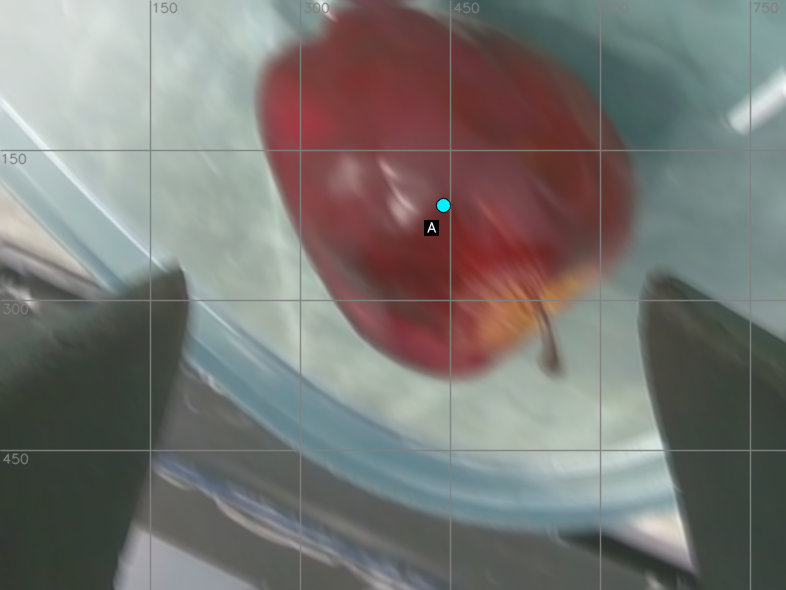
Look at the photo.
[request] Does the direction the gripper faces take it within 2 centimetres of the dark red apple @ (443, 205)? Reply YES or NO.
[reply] YES.
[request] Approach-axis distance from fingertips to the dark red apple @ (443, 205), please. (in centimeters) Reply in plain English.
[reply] To be level with the dark red apple @ (443, 205), the gripper must still advance 1.6 centimetres.
